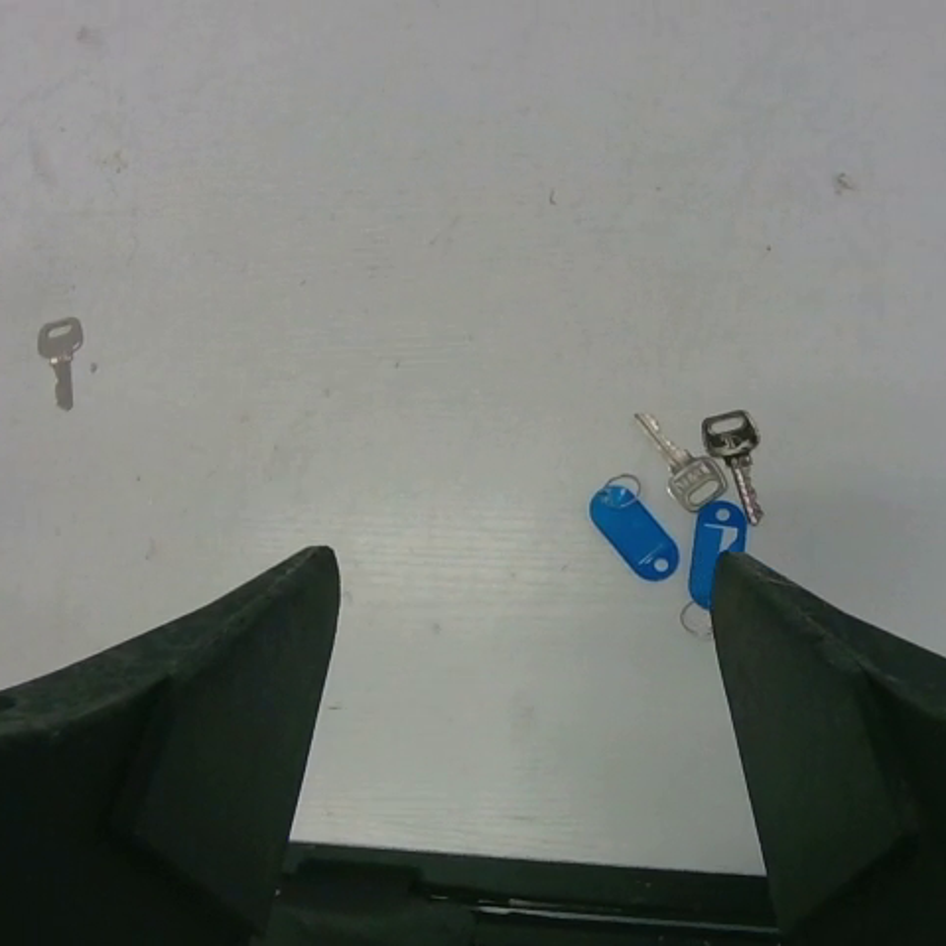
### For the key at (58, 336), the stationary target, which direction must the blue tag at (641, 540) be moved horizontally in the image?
Left

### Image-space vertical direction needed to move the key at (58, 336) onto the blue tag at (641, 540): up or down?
Down

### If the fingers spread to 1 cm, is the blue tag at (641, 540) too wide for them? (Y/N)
Y

